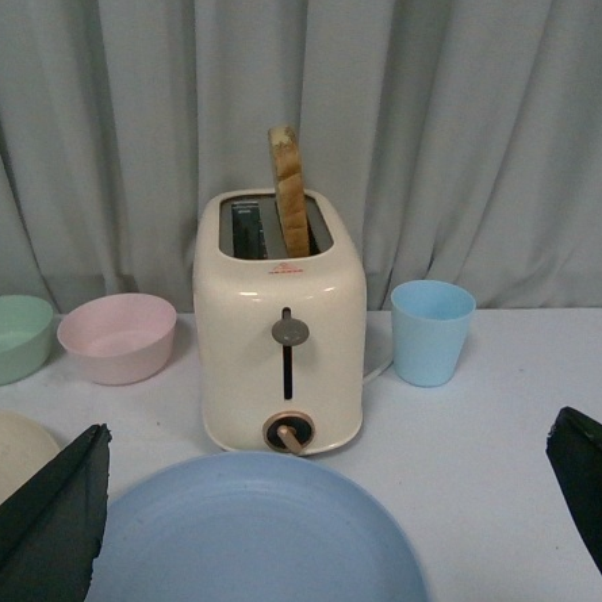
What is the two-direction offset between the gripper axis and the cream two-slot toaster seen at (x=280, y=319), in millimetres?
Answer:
right by 2 millimetres / down by 120 millimetres
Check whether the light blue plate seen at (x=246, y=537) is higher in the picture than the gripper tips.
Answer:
nope
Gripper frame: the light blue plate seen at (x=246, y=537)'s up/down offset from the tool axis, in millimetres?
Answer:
down by 260 millimetres
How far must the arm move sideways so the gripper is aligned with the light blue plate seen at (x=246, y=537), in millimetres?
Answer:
left by 21 millimetres
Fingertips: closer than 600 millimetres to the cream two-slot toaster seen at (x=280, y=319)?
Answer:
yep
